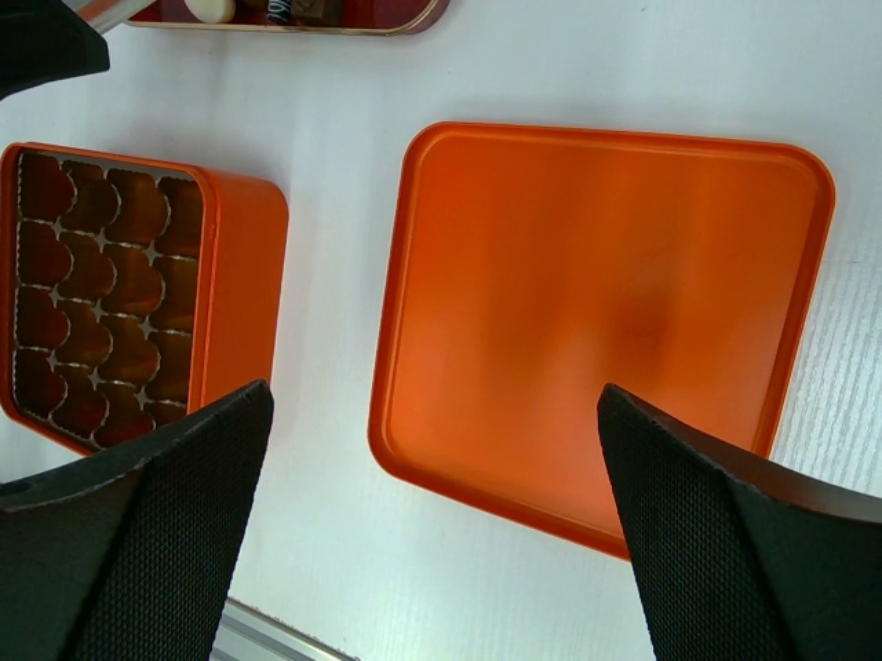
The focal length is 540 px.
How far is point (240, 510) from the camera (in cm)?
12.7
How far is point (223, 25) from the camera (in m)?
0.304
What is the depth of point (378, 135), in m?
0.286
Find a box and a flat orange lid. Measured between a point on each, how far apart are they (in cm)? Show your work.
Box: at (241, 276), depth ≈ 29.2 cm
Flat orange lid: at (607, 305), depth ≈ 24.5 cm
Difference in the image plane ≈ 18.5 cm
Depth difference = 29.2 − 24.5 = 4.7 cm
Total distance = √(difference in the image plane² + depth difference²) = √(18.5² + 4.7²) = 19.1 cm
